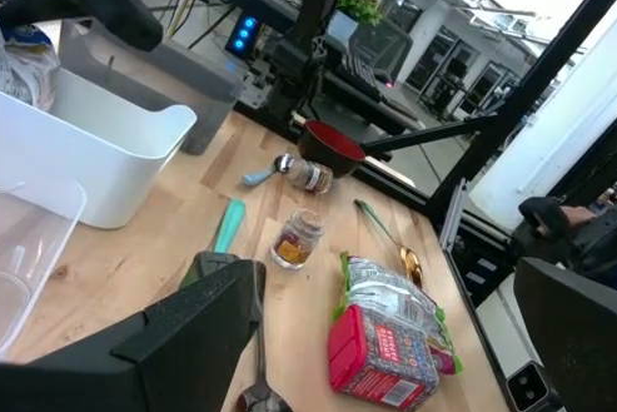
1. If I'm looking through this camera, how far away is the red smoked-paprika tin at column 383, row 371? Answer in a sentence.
Measured from the camera, the red smoked-paprika tin at column 383, row 371 is 32.1 centimeters away.
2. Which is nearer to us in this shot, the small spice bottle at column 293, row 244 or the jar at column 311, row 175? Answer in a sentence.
Of the small spice bottle at column 293, row 244 and the jar at column 311, row 175, the shallower in depth is the small spice bottle.
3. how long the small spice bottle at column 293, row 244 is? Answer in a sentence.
The longest visible dimension of the small spice bottle at column 293, row 244 is 6.7 centimeters.
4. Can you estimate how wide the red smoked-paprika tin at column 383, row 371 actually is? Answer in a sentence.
Side to side, the width of the red smoked-paprika tin at column 383, row 371 is about 9.8 centimeters.
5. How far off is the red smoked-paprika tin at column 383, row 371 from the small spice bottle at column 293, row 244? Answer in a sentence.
The segment joining the small spice bottle at column 293, row 244 and the red smoked-paprika tin at column 383, row 371 has a length of 16.0 centimeters.
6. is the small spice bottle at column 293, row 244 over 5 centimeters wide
no
